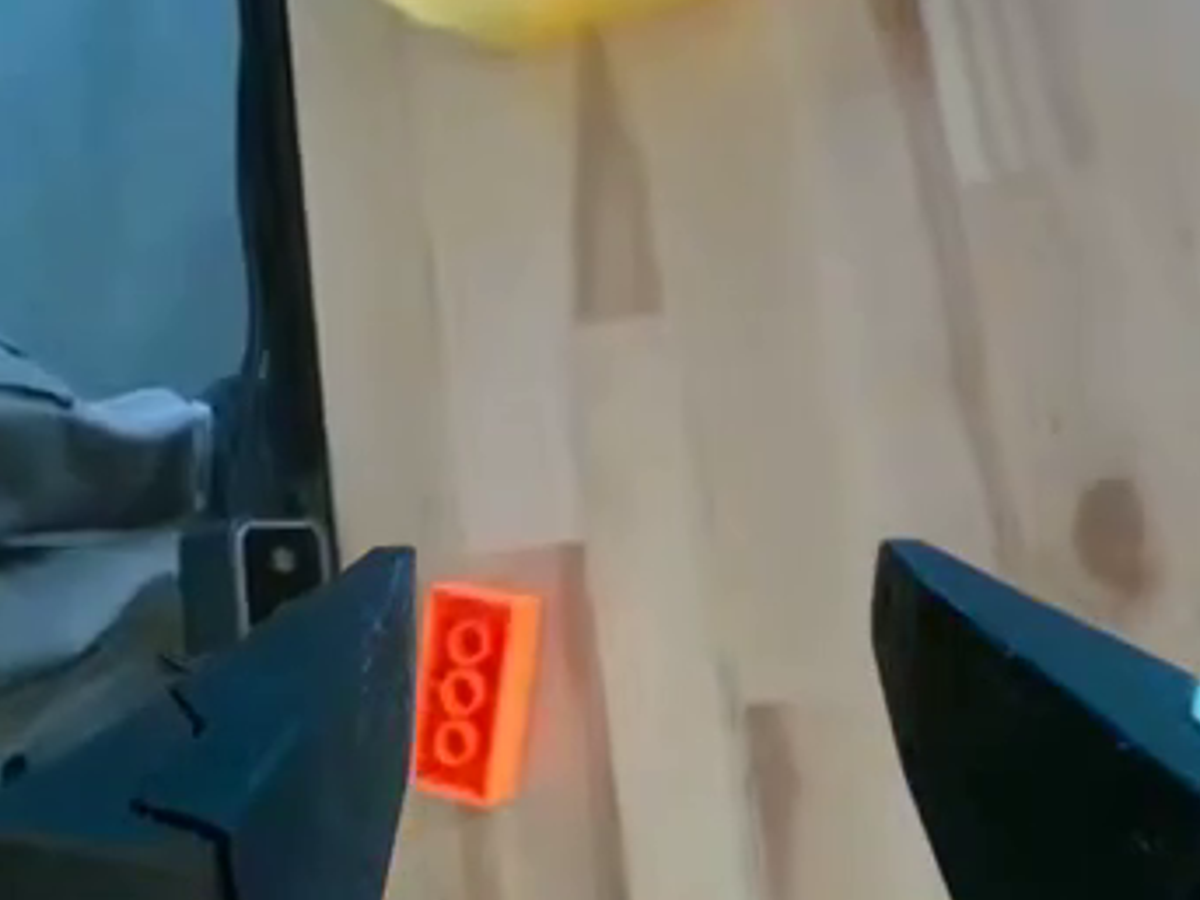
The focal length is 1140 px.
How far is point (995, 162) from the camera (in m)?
0.33
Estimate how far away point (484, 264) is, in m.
0.39
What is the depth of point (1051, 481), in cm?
31.9
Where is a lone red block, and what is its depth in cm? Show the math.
Position in the image: (470, 691)
Endpoints: (466, 802), (485, 586)
Span in the image = √((485 - 466)² + (802 - 586)²) = 217 px
Physical span ≈ 7.0 cm
Distance = focal length × physical span / span in the image = 1140 × 7.0 / 217 = 36.8 cm
